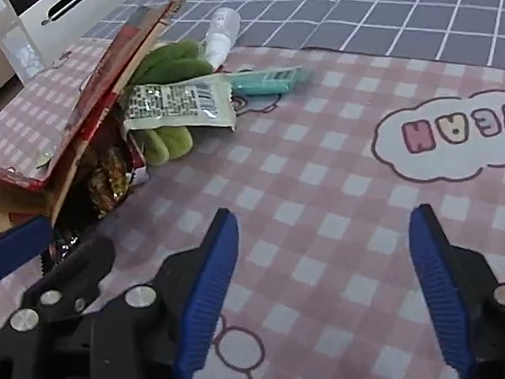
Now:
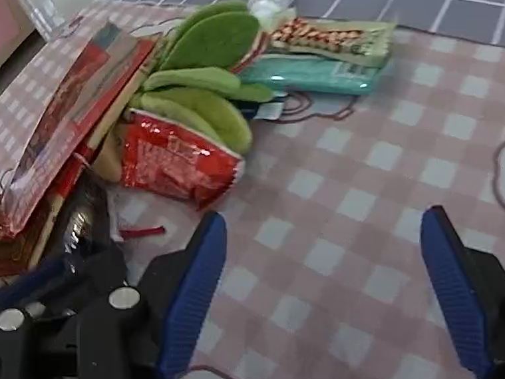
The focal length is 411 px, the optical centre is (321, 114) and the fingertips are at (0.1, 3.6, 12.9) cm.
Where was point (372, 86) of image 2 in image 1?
[292, 87]
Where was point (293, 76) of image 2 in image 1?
[235, 84]
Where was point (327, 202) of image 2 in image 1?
[254, 163]
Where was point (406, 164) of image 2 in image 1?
[311, 136]
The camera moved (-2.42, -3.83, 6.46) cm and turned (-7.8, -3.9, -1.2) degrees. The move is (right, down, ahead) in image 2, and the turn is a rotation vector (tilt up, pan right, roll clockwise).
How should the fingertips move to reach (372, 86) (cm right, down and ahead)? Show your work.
Match in image 1: (292, 87)
Lens distortion: small
Corrected for the turn = (292, 87) rotated by (7.8, 3.9, 1.2) degrees = (321, 30)
Parallax in y = 30 - 86 = -56 px
Pixels from centre = 30 - 114 = -84 px
Depth = (focal length * move down - pixels from centre * move ahead) / parallax = (411 * (-3.83) - (-84) * 6.46) / (-56) = (-1574.13 - (-542.64)) / (-56) = -1031.49 / (-56) = 18.4 cm
Right of the camera = (x - centre x) * depth / focal length = (372 - 321) * 18.4 / 411 = 2.3 cm
Down from the camera = (y - centre y) * depth / focal length = (86 - 114) * 18.4 / 411 = -1.3 cm
From the fingertips = (right, down, depth) - fingertips = (2.3, -1.3, 18.4) - (0.1, 3.6, 12.9) = (2.2, -4.9, 5.5) cm
Between the fingers? no
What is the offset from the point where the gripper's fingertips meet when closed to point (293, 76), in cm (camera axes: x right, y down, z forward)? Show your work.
Match in image 1: (235, 84)
Lens distortion: small
Corrected for the turn = (235, 84) rotated by (7.8, 3.9, 1.2) degrees = (264, 26)
Parallax in y = 26 - 76 = -50 px
Pixels from centre = 26 - 114 = -88 px
Depth = (focal length * move down - pixels from centre * move ahead) / parallax = (411 * (-3.83) - (-88) * 6.46) / (-50) = (-1574.13 - (-568.48)) / (-50) = -1005.65 / (-50) = 20.1 cm
Right of the camera = (x - centre x) * depth / focal length = (293 - 321) * 20.1 / 411 = -1.4 cm
Down from the camera = (y - centre y) * depth / focal length = (76 - 114) * 20.1 / 411 = -1.9 cm
From the fingertips = (right, down, depth) - fingertips = (-1.4, -1.9, 20.1) - (0.1, 3.6, 12.9) = (-1.5, -5.5, 7.2) cm
Between the fingers? no
